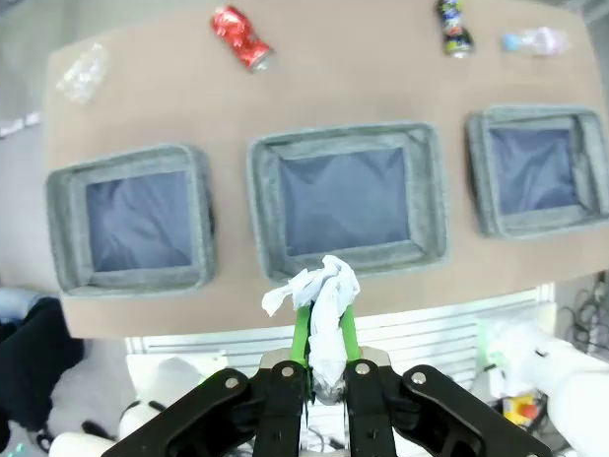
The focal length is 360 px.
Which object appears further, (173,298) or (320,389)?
(173,298)

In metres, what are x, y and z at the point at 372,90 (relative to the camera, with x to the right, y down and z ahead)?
(0.116, -0.235, 0.569)

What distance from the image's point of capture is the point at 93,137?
574 mm

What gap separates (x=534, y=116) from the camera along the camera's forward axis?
520 mm

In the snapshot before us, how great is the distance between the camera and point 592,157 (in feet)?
1.668

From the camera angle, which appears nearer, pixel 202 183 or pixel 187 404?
pixel 187 404

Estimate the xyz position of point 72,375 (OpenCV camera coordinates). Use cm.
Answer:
(-122.4, 76.7, 148.9)

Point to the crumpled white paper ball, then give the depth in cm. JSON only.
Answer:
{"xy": [319, 295], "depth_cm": 13.9}

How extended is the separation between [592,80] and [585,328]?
1.613 m

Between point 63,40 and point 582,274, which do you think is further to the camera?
point 63,40

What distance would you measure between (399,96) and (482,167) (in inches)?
7.25

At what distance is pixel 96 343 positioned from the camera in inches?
57.74

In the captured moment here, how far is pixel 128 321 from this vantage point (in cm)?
60.3

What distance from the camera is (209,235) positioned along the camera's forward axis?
54.1cm

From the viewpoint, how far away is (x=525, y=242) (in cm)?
59.0

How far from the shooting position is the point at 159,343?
0.748m

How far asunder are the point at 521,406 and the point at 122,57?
1184 millimetres

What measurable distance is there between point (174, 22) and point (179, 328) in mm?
567
